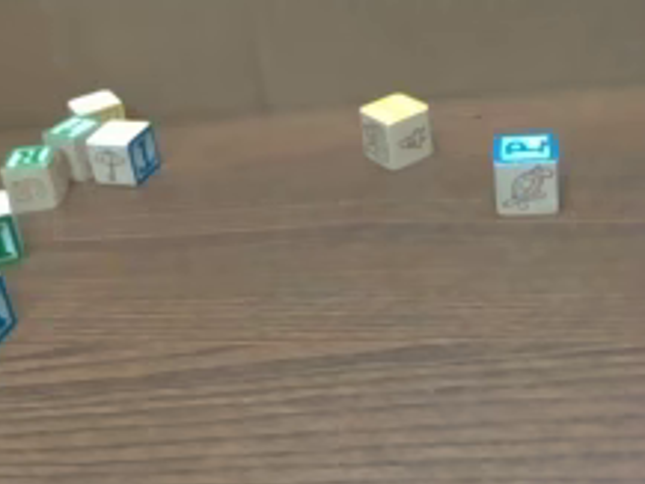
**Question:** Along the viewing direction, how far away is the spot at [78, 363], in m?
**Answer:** About 0.435 m

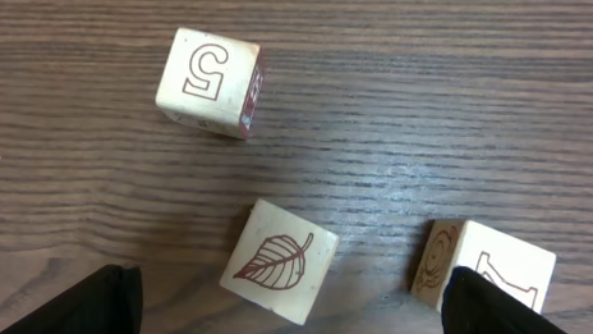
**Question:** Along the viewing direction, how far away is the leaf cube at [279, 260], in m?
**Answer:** About 0.133 m

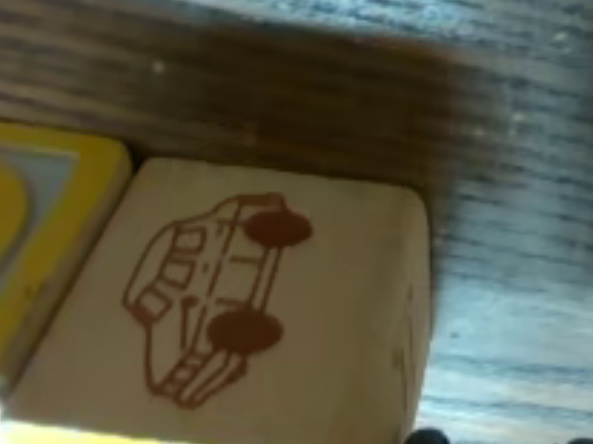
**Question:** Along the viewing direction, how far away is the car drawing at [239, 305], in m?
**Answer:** About 0.088 m

